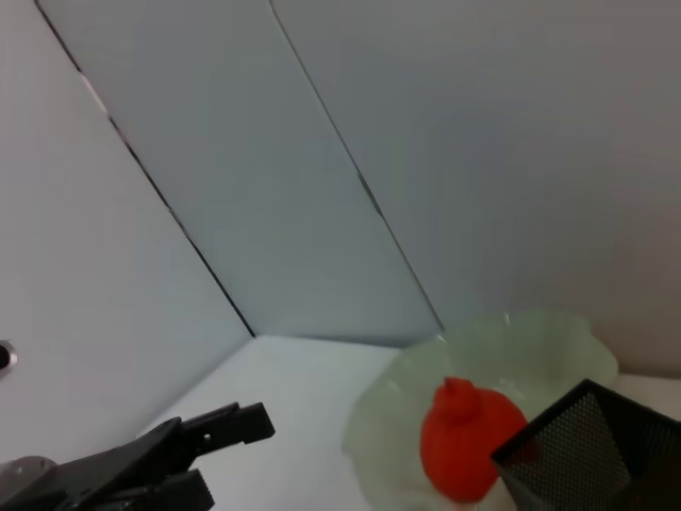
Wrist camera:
distance from the orange at 465,443 to the plate at 532,340? Round it.
Between the orange at 465,443 and the plate at 532,340, the distance is 5 in.
which is deeper the plate at 532,340 or the orange at 465,443
Looking at the plate at 532,340 and the orange at 465,443, the one further back is the plate.
Quick sanity check: point 436,270 more than 40 in out from the camera?
no
What's the z-distance of point 23,101 from the camera? Round it.
Point 23,101 has a depth from the camera of 32 in.
How far is point 279,308 from where the picture was taken? Round it.
The camera is separated from point 279,308 by 35 in.
I want to know how far point 228,457 is from the camera. Round it.
The camera is separated from point 228,457 by 28 in.
Estimate depth: point 633,316. Round it.
From where the picture was taken, point 633,316 is about 19 in away.
Which of these is closer to the viewer: point 34,105 or point 528,336?
Of point 34,105 and point 528,336, the camera is closer to point 528,336.
